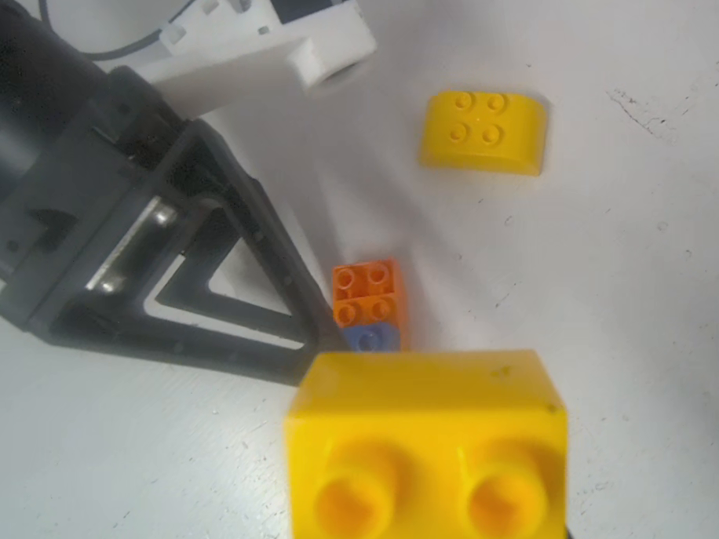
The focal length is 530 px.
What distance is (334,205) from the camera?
0.273 metres

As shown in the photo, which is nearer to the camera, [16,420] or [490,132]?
[490,132]

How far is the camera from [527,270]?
238mm

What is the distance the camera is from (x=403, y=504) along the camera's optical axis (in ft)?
0.216

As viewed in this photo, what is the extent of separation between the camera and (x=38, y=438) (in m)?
0.292

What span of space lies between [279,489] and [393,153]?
16.0cm

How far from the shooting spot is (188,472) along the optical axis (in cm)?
26.3

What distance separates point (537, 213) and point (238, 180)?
0.148 metres

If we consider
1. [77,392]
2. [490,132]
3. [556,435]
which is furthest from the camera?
[77,392]

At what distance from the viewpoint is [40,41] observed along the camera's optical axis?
0.163m

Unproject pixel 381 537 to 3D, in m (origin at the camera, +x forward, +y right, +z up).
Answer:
(0.067, 0.003, -0.030)

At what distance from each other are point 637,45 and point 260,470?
26.3cm

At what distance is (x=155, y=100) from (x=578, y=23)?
21.6 centimetres

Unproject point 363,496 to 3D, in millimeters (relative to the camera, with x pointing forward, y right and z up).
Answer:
(66, 1, -25)

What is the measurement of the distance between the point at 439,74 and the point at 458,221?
79mm

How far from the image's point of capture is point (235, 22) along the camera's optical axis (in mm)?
180

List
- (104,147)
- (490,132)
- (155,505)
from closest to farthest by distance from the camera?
1. (104,147)
2. (490,132)
3. (155,505)

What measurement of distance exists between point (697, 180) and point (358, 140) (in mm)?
162

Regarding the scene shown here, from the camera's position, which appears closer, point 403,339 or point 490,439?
point 490,439

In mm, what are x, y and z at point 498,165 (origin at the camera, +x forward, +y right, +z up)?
(245, 67, 46)

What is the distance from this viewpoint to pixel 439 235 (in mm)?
254

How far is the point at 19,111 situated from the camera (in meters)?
0.152

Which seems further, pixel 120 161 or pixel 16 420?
pixel 16 420
